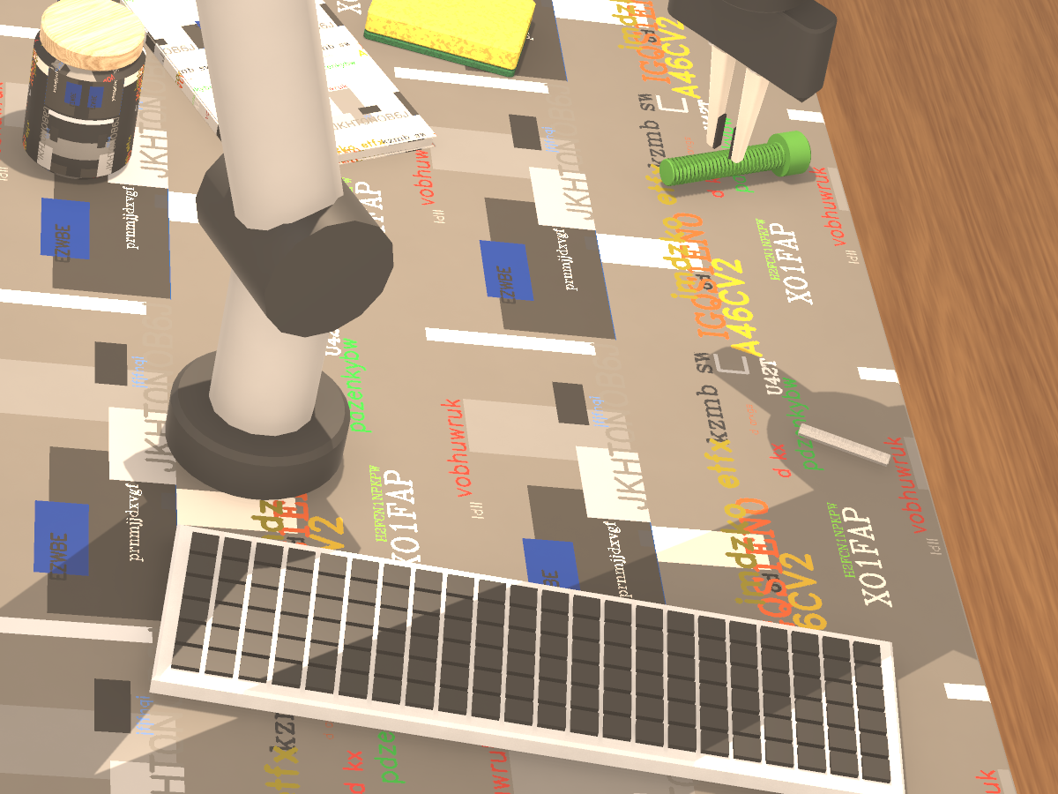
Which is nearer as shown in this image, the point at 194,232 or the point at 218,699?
the point at 218,699

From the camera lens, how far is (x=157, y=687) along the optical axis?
1.808 metres

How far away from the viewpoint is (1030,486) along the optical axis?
122.87 inches

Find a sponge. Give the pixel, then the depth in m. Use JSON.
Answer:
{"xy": [455, 30], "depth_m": 2.340}

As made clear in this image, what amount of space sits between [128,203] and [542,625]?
457 millimetres

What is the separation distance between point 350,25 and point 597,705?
700 millimetres

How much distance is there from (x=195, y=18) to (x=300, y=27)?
1.921ft

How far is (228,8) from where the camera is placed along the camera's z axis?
171.7 centimetres

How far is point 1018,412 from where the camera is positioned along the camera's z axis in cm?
320.7

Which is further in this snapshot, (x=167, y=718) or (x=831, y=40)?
(x=831, y=40)

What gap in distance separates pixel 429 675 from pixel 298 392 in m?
0.201

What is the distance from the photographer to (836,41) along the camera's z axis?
12.020ft

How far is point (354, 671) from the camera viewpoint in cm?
183.6

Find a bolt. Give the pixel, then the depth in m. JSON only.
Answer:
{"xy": [757, 158], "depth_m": 2.297}

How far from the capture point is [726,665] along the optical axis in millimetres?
1898

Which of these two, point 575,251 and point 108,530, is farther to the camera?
point 575,251

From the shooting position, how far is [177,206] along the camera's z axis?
2156mm

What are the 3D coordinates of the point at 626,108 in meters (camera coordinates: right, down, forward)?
(0.071, -0.209, 2.351)

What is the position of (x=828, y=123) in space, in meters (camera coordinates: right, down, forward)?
(0.326, -0.298, 3.533)
